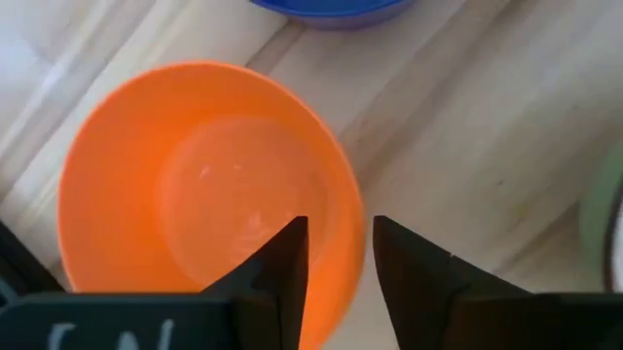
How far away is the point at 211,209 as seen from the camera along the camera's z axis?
0.509ft

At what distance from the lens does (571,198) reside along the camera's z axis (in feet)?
0.450

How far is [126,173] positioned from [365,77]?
0.379 ft

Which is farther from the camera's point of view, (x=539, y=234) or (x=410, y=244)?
(x=539, y=234)

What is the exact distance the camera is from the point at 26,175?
178mm

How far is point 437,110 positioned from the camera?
14.3 cm

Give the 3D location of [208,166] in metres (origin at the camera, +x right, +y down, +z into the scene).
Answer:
(-0.051, -0.006, 0.153)

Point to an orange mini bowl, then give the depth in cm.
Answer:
(196, 185), 15.5 cm

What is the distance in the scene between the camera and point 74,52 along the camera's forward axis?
0.168 meters

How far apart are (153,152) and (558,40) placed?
184mm

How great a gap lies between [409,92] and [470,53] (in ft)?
0.102

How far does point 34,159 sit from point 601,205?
282 millimetres

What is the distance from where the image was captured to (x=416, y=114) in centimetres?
14.4

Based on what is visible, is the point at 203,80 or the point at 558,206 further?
the point at 558,206

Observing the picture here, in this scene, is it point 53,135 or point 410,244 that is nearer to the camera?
point 410,244

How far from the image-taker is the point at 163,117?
0.435 ft

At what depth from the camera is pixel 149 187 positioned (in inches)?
5.87

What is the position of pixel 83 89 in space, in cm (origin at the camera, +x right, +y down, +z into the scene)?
(-12.5, -4.8, 16.9)
